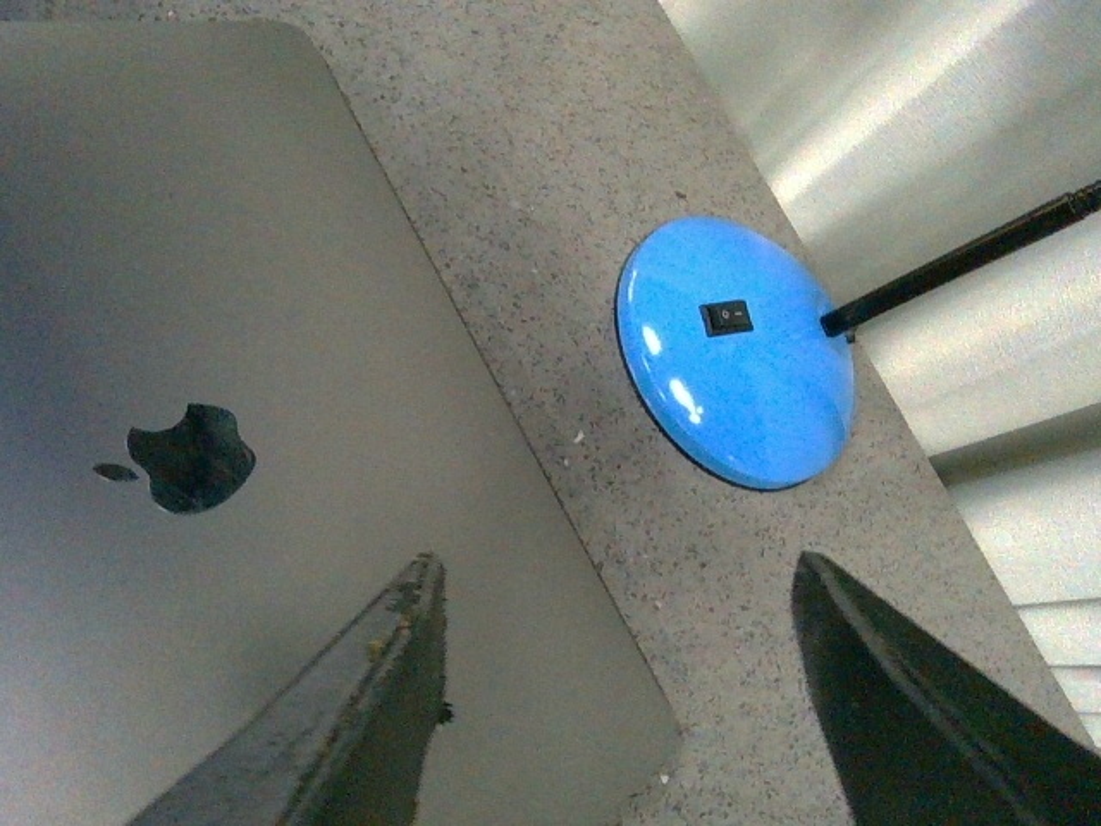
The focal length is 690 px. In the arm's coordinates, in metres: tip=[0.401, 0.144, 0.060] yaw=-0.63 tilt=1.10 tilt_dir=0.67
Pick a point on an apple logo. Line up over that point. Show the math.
Apple logo: at (196, 463)
Spot straight below the gripper: (371, 680)
Gap right in the picture ≈ -0.060 m
Gap up in the picture ≈ 0.053 m
Picture right, in the arm's axes = (cos(yaw), sin(yaw)) = (cos(-0.63), sin(-0.63)) = (0.808, -0.589)
Picture up, in the arm's axes = (-sin(yaw), cos(yaw)) = (0.589, 0.808)
Move = gap right × picture right + gap up × picture up = -0.060 × (0.808, -0.589) + 0.053 × (0.589, 0.808) = (-0.017, 0.078) m
Target = tip + move = (0.401, 0.144) + (-0.017, 0.078) = (0.384, 0.222) m
Distance to move = √((-0.017)² + 0.078²) = 0.080 m
Already lined up (within 0.02 m)? 0.080 ≥ 0.02, so no
